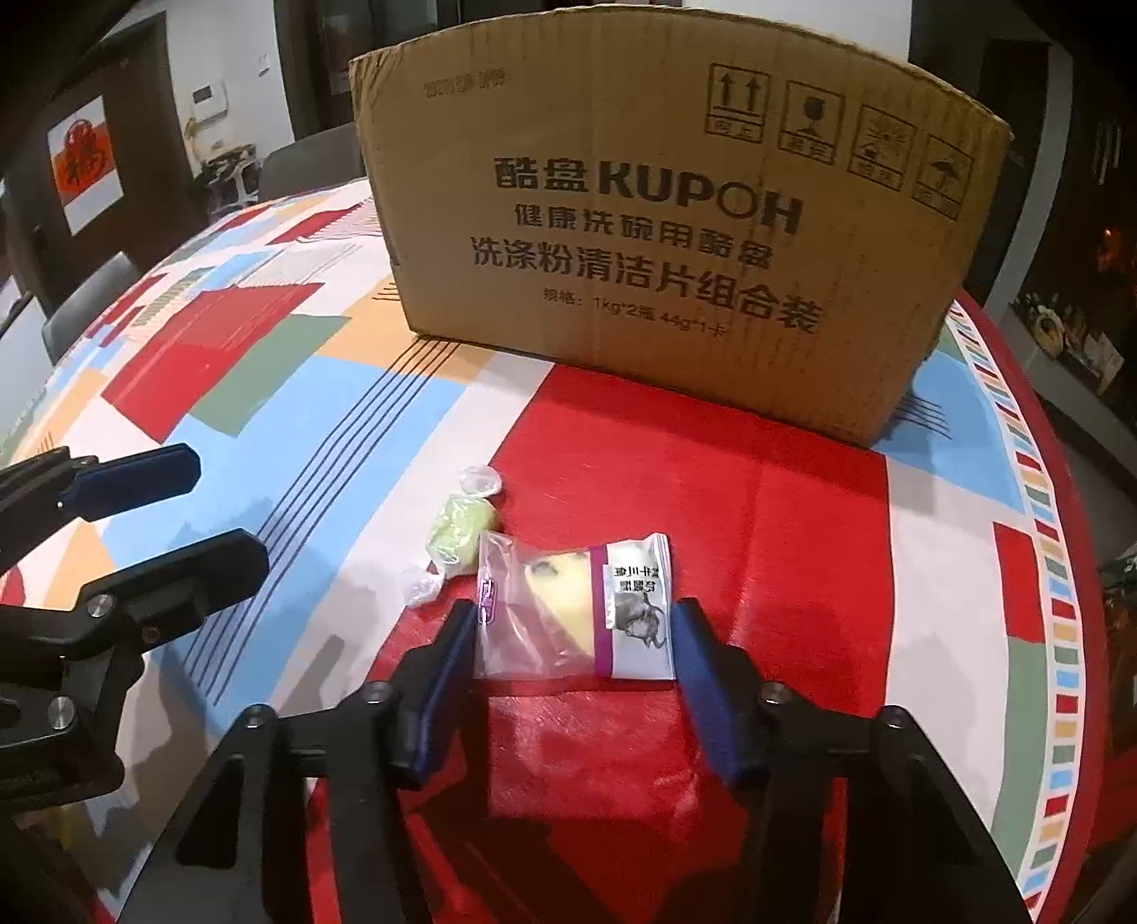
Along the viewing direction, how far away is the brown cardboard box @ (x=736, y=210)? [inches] Approximately 4.2 inches.
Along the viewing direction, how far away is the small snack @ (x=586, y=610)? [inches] Approximately 4.4 inches.
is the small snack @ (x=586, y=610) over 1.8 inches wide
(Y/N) N
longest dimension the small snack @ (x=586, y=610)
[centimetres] Roughly 5.2 centimetres at its longest.
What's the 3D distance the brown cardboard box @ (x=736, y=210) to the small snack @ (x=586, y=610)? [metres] The distance is about 0.126 metres.
